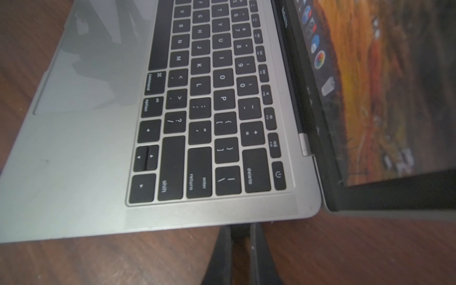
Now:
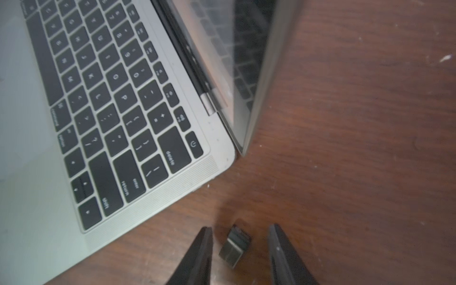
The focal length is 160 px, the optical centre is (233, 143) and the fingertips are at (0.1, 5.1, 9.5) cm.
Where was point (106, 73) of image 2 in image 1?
[214, 70]
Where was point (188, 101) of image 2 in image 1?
[286, 132]
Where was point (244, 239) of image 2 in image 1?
out of view
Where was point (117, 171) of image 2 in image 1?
[189, 161]
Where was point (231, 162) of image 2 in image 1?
[314, 213]
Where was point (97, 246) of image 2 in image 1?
[135, 227]
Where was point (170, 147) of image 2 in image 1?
[252, 165]
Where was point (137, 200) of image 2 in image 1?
[198, 201]
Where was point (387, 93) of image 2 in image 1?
out of view
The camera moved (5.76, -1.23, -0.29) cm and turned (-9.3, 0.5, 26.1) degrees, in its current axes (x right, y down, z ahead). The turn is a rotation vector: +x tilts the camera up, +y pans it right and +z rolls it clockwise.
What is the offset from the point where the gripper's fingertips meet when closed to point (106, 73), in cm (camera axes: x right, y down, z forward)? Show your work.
In image 1: (214, 70)
Lens distortion: small
Without the rotation = (214, 70) rotated by (9.3, -0.5, -26.1) degrees = (172, 55)
Shift in x = 172 - 106 = 66 px
Pixels from centre = 172 - 233 = -61 px
Depth = (focal length × move right - pixels from centre × move ahead) / shift = (160 × 5.76 - (-61) × (-0.29)) / 66 = (921.6 - 17.69) / 66 = 903.91 / 66 = 13.7 cm
Right of the camera ≈ -11.0 cm
Down from the camera ≈ -5.6 cm
Offset = (right, down, depth) - fingertips = (-11.0, -5.6, 13.7) - (0.1, 5.1, 9.5) = (-11.1, -10.7, 4.2) cm
Between the fingers? no
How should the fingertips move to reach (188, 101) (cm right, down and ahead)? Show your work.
In image 1: (286, 132)
Lens distortion: small
Without the rotation = (286, 132) rotated by (9.3, -0.5, -26.1) degrees = (270, 83)
Shift in x = 270 - 188 = 82 px
Pixels from centre = 270 - 233 = 37 px
Depth = (focal length × move right - pixels from centre × move ahead) / shift = (160 × 5.76 - 37 × (-0.29)) / 82 = (921.6 - (-10.73)) / 82 = 932.33 / 82 = 11.4 cm
Right of the camera ≈ -3.2 cm
Down from the camera ≈ -2.8 cm
Offset = (right, down, depth) - fingertips = (-3.2, -2.8, 11.4) - (0.1, 5.1, 9.5) = (-3.3, -7.9, 1.9) cm
Between the fingers? no
